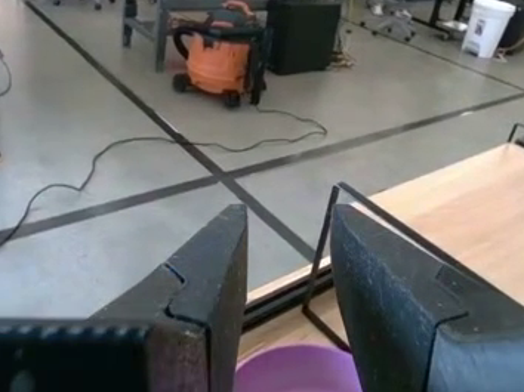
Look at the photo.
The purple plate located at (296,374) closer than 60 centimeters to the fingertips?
yep
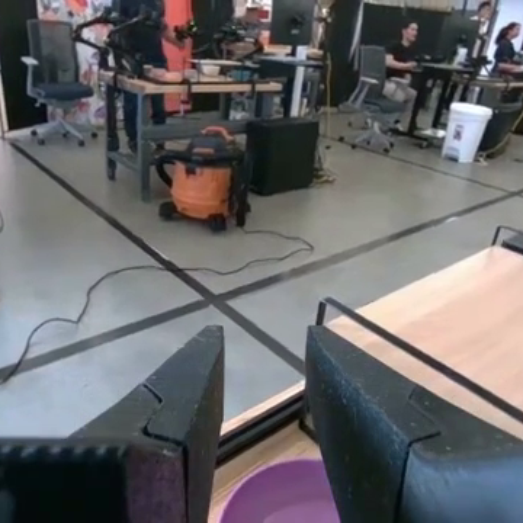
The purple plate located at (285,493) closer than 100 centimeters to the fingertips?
yep
